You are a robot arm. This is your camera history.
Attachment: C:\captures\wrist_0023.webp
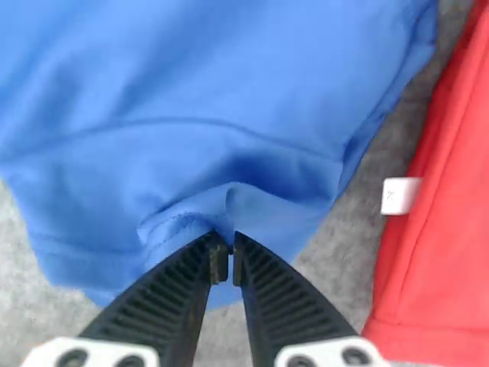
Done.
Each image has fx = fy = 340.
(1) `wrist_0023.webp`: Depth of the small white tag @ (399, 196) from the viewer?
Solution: Measured from the camera, the small white tag @ (399, 196) is 0.143 m away.
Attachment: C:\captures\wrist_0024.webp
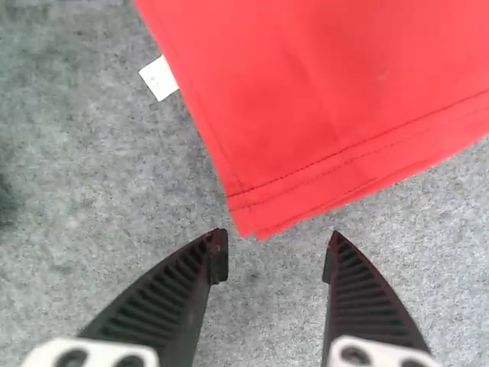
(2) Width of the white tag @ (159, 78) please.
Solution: The true width of the white tag @ (159, 78) is 0.011 m.
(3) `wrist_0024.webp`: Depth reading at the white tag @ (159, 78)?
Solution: The white tag @ (159, 78) lies at roughly 0.139 m from the camera.
